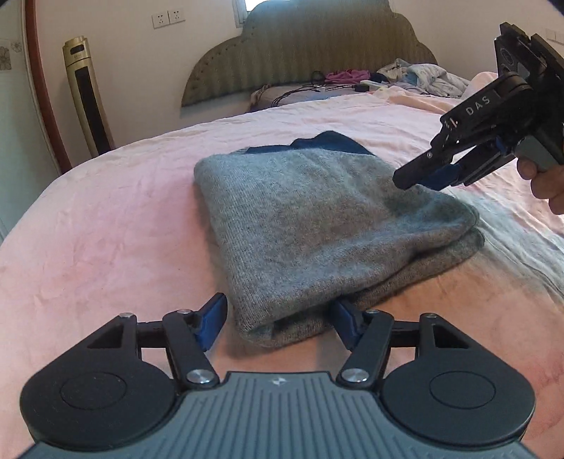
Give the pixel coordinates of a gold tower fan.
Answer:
(86,95)

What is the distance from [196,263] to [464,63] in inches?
100.67

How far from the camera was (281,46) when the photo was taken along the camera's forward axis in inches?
46.68

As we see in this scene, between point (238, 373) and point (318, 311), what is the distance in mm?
82

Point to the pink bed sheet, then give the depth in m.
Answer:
(106, 230), 0.268 m

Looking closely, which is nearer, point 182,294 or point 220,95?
point 182,294

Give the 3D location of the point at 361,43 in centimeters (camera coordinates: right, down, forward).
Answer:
(54.4, -123.8, 131.2)

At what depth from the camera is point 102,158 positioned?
542 mm

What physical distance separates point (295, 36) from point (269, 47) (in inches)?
6.93

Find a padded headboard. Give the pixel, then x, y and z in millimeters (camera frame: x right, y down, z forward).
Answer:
(317,46), at (235, -1103, 1248)

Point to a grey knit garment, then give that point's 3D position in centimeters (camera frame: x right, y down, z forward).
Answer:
(310, 226), at (2.2, -0.6, 17.2)

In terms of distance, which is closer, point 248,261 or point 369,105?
point 248,261

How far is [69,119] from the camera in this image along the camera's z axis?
0.956m

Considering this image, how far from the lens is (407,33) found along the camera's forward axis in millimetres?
1354

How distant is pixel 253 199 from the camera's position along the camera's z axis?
190 millimetres

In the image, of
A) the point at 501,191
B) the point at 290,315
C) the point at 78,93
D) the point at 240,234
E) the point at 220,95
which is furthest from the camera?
the point at 220,95

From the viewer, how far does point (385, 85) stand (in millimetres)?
1036

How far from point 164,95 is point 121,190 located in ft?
3.480

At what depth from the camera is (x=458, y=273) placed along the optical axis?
163mm

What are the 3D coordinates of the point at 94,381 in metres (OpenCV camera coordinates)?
(-0.047, 0.038, 0.048)

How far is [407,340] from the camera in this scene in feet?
0.279
